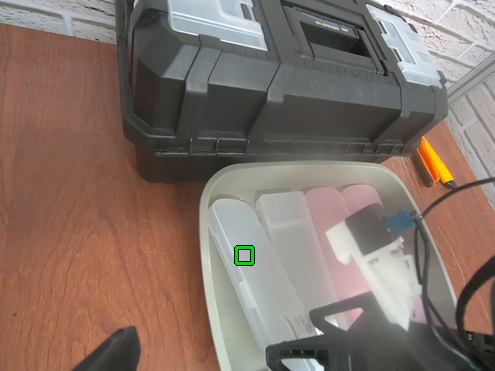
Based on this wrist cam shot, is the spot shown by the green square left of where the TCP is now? Yes.
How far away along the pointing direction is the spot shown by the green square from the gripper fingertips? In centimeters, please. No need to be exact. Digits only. 17
